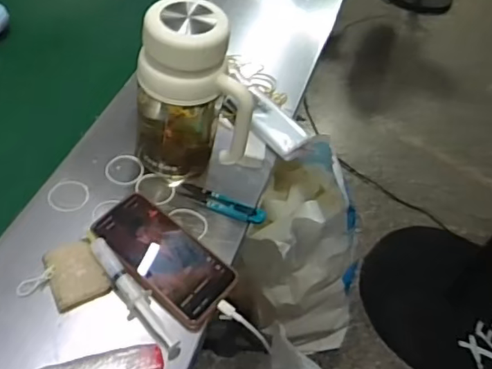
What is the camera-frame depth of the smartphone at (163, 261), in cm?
55.9
